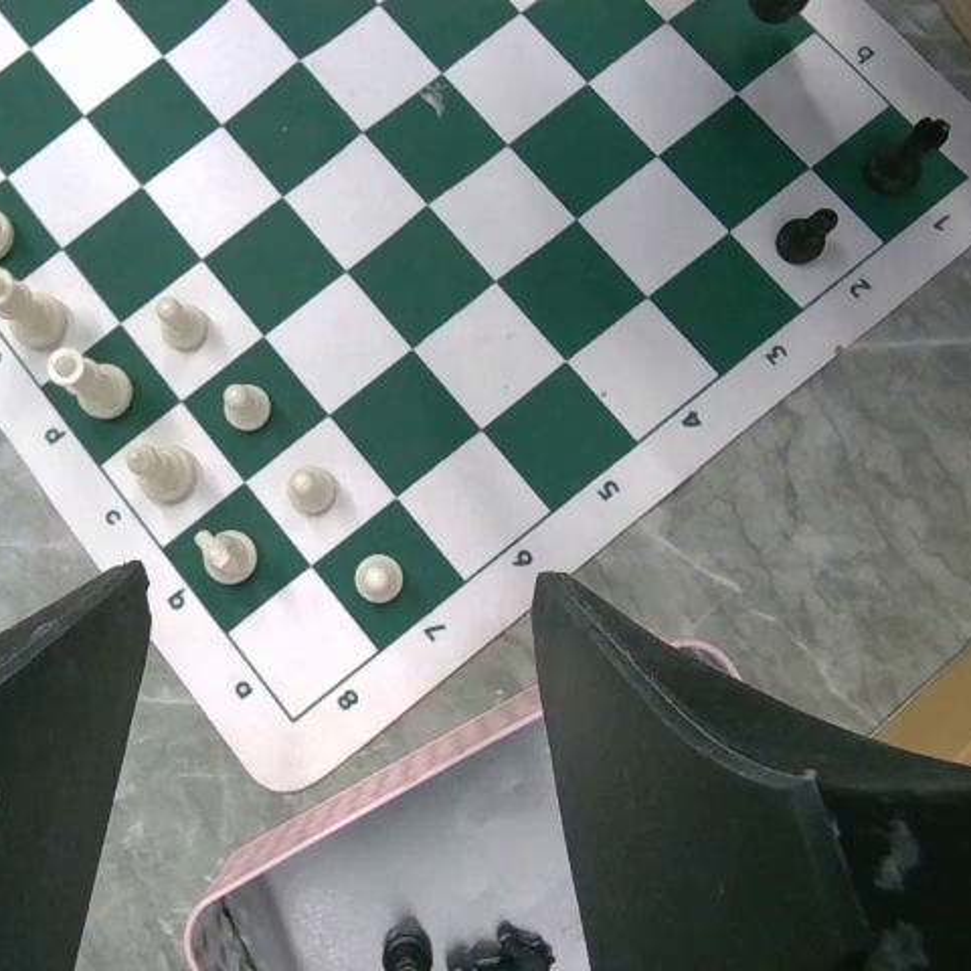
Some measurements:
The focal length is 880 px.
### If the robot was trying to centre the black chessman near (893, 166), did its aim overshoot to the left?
Yes

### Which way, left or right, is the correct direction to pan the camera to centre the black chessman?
Right

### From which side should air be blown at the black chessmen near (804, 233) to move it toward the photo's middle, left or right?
Right

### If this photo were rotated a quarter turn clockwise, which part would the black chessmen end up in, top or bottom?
Bottom

